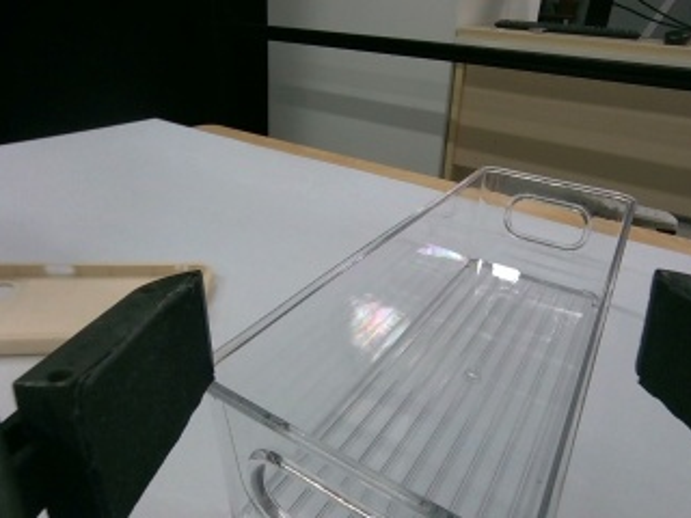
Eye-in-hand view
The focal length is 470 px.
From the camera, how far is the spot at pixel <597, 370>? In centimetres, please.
24.1cm, roughly.

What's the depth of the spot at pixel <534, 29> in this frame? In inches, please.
The camera is 56.1in from the spot at pixel <534, 29>.

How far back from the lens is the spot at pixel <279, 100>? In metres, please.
The depth is 1.874m.

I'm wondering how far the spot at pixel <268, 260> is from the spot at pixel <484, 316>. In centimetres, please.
They're about 15.6cm apart.

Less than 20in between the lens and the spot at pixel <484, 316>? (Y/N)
Y.

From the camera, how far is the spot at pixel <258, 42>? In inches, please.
Somewhere near 61.0in.

